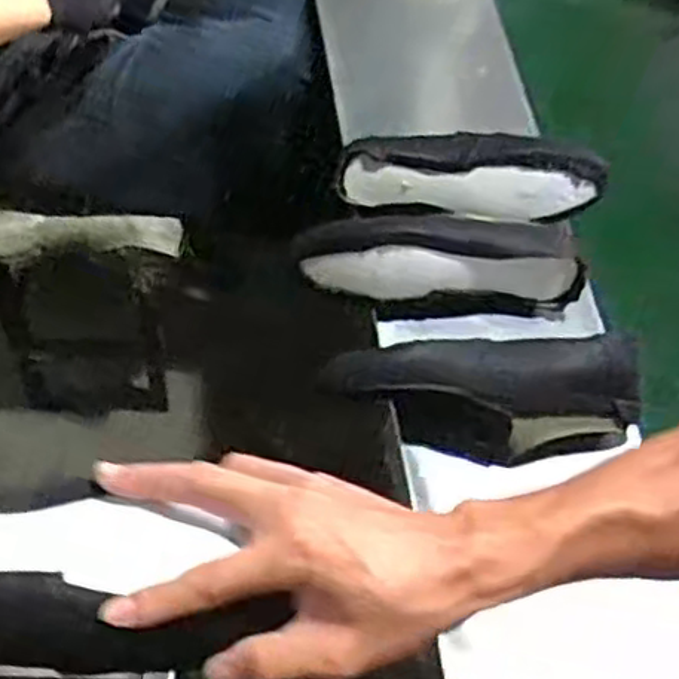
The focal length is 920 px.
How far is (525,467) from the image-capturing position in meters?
0.87

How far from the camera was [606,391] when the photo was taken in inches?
34.24

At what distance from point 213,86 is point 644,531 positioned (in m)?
0.97

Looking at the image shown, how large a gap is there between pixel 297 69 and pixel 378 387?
1.868ft

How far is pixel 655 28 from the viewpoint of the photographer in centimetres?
160.0

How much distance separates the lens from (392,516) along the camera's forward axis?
43.3 cm

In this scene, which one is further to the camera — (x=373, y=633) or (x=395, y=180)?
(x=395, y=180)

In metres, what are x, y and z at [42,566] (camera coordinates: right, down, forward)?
(-0.144, 0.110, 0.423)

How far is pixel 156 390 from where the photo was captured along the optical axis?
1.68m

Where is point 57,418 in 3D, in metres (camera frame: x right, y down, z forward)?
(-0.521, 0.145, 1.639)

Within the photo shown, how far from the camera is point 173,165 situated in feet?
4.50

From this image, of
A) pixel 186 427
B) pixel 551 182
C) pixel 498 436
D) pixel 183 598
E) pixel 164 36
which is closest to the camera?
pixel 183 598

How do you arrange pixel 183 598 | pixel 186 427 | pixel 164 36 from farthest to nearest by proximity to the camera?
1. pixel 186 427
2. pixel 164 36
3. pixel 183 598

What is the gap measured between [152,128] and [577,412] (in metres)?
0.74

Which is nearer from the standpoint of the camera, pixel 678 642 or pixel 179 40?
pixel 678 642

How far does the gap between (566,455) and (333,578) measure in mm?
511

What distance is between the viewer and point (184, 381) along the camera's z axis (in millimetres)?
1671

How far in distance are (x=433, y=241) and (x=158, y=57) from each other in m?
0.53

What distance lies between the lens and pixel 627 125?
178.7cm

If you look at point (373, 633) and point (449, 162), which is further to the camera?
point (449, 162)

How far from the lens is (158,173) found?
1377 millimetres

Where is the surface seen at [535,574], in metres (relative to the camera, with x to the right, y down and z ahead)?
(0.089, 0.109, 0.430)

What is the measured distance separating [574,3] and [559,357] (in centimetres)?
82.2
